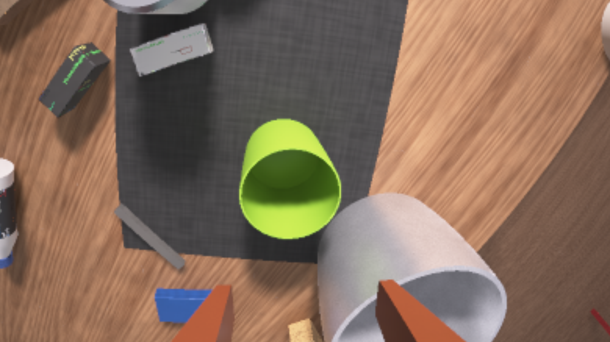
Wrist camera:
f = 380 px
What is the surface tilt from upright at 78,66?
89 deg.

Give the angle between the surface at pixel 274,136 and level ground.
88 deg.

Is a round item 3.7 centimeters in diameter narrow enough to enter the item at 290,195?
Yes.

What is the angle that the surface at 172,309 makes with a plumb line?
90 deg.

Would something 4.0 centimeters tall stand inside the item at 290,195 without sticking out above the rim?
Yes.

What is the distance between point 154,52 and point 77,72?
6.9 centimeters.

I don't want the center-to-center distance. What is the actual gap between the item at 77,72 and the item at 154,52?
2.9 centimeters.

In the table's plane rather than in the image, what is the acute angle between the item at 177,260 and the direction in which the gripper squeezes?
52 deg.

